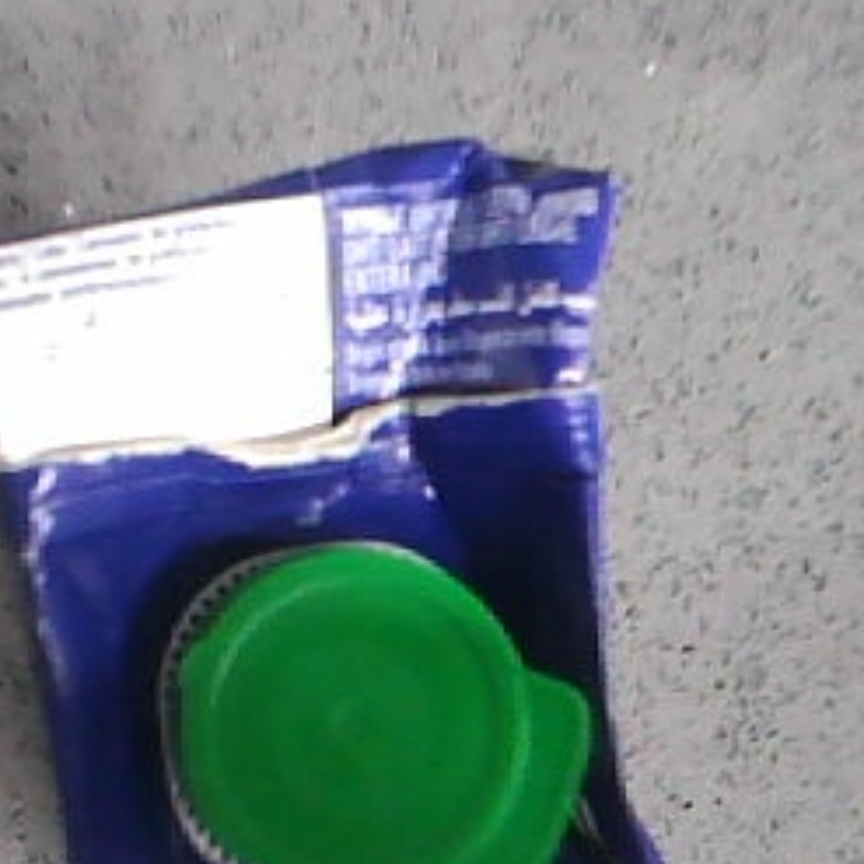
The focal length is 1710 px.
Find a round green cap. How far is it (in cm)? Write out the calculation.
Pixel: (365, 722)
Edges: (162, 727), (592, 727)
Size in pixels = 592 - 162 = 430 px
Physical size ~ 4.0 cm
Depth = focal length * physical size / size in pixels = 1710 * 4.0 / 430 = 15.9 cm
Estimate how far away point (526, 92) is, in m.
0.390
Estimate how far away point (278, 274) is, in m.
0.163
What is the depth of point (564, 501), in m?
0.159
